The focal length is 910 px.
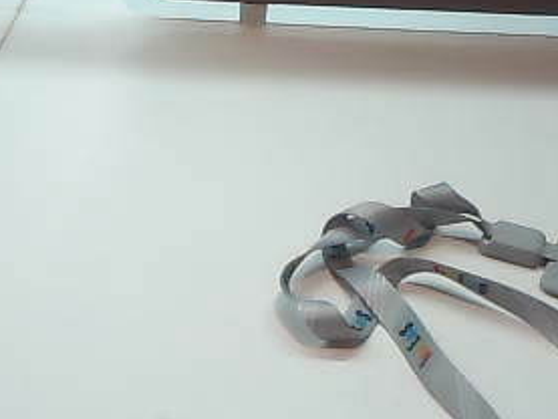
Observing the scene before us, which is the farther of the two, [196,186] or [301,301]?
[196,186]

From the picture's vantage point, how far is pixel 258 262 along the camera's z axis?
0.448 m

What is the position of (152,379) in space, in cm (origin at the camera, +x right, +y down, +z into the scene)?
(-5.1, 6.8, 36.5)

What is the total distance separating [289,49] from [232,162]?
0.213m

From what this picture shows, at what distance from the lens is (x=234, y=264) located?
44.4 cm

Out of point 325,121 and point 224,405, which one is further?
point 325,121

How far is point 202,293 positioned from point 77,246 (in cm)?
7.2

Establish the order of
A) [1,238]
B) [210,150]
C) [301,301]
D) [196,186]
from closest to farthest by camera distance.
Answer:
[301,301] → [1,238] → [196,186] → [210,150]

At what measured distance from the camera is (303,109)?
620mm

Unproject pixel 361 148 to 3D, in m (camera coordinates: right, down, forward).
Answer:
(0.052, -0.039, 0.575)

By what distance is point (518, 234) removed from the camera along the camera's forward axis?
477 mm

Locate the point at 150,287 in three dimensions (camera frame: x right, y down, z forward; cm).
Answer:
(-6.0, 3.6, 42.0)

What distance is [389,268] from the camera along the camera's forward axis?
1.439ft

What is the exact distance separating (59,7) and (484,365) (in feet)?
1.743

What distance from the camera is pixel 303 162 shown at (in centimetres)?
55.1

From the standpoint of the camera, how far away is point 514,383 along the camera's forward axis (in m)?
0.384

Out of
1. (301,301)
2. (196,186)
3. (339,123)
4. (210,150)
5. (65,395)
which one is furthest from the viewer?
(339,123)

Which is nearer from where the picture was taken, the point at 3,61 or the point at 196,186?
the point at 196,186

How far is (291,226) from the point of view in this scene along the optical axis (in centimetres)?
48.1

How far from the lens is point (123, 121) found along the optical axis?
579 mm

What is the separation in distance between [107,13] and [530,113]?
35.9cm

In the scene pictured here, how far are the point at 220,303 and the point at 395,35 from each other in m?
0.429

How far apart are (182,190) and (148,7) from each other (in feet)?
1.119
